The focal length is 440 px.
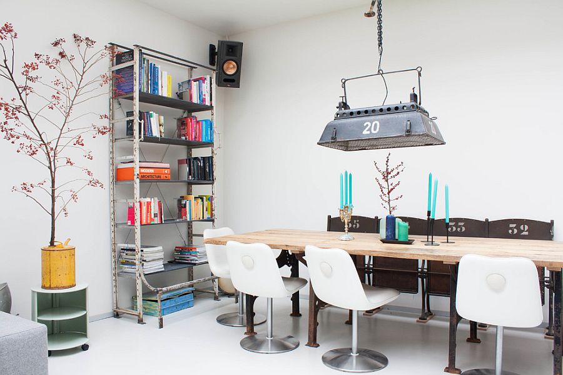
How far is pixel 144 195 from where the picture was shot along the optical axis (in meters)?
4.59

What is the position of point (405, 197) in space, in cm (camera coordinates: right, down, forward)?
(125, 10, 449)

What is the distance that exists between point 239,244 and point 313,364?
38.3 inches

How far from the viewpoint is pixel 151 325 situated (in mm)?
3947

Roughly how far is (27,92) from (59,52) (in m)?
0.47

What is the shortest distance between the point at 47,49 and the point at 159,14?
1.43 metres

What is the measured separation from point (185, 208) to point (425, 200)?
2431mm

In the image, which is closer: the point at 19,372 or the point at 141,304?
the point at 19,372

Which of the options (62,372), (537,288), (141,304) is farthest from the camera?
(141,304)

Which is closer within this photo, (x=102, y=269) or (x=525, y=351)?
(x=525, y=351)

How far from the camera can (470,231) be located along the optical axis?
4023 millimetres

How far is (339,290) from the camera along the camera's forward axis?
284cm

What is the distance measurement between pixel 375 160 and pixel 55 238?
3118mm

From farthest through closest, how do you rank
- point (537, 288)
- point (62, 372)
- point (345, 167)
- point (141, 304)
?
point (345, 167) > point (141, 304) > point (62, 372) > point (537, 288)

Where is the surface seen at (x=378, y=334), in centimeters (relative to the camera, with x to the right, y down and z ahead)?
(82, 124, 374)

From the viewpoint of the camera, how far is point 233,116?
5.66 metres

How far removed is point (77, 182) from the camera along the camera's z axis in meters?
3.97

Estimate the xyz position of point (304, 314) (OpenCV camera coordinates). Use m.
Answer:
(0.22, 1.24, 4.31)

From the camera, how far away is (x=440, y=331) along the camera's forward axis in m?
3.82

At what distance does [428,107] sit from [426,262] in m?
1.52

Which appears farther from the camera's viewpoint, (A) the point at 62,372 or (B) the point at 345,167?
(B) the point at 345,167

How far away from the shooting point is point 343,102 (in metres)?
3.35

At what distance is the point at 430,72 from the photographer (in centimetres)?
438
